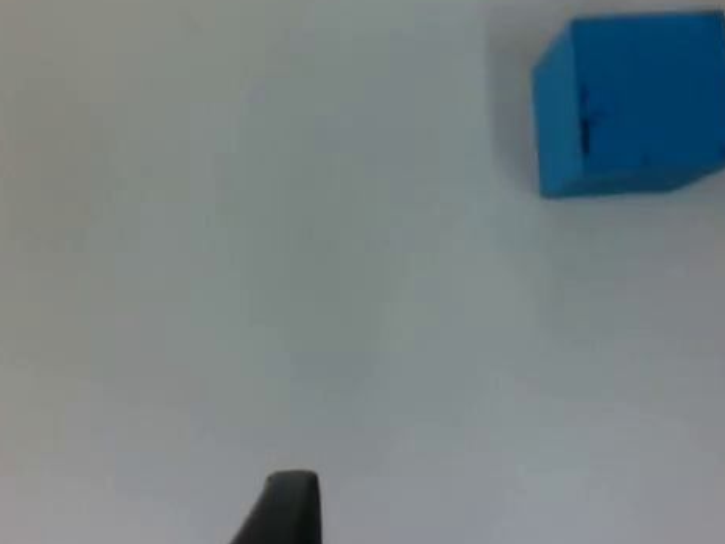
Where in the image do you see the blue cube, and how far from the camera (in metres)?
(636, 102), 0.301 metres

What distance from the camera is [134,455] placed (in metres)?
0.324

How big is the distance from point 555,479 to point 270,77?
176 millimetres

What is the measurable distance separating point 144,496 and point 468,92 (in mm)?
184

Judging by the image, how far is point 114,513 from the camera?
0.321 metres

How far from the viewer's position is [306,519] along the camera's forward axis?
101 millimetres

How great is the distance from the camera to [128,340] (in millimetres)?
331

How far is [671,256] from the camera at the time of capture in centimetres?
34.6

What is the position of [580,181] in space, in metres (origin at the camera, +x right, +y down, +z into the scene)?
(0.070, -0.029, 0.311)

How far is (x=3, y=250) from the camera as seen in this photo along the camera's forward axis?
1.100 ft

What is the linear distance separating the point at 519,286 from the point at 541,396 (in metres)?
0.040

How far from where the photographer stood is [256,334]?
13.14 inches

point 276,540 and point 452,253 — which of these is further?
point 452,253

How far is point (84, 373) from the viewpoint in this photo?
32.8 cm

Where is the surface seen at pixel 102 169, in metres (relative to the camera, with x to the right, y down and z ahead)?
(-0.094, -0.037, 0.343)

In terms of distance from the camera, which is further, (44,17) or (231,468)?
(44,17)

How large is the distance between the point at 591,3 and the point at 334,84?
102 mm

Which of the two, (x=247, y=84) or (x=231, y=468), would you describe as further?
(x=247, y=84)
